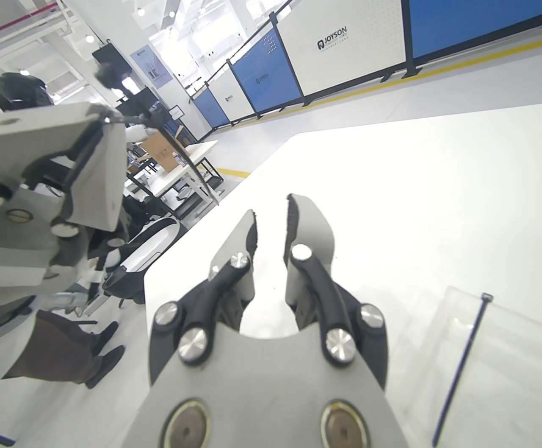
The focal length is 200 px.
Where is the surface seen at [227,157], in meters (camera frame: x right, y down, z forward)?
(-0.721, -0.886, 2.932)

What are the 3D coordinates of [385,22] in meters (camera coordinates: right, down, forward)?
(0.983, -1.701, 1.686)

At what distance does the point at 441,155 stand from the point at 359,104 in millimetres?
2054

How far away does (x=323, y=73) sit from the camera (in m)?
2.345

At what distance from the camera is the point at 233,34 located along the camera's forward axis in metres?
4.248

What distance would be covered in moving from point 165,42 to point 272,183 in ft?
17.892

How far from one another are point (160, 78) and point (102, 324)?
4.256 m

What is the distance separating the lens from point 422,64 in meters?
1.757

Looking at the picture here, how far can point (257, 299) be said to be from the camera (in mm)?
260

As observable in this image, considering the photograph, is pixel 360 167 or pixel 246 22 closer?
pixel 360 167

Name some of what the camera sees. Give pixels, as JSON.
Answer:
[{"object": "black zip tie", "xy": [463, 366]}, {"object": "clear sheet", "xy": [499, 331]}]

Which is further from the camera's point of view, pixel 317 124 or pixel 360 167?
pixel 317 124

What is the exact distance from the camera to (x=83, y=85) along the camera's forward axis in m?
3.811

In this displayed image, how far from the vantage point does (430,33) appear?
1584 millimetres

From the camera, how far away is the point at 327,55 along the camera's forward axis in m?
2.169

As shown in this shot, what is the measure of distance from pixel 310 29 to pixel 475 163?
2.695 metres

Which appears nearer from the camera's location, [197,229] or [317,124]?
[197,229]

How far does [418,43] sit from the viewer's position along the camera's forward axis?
1672 millimetres
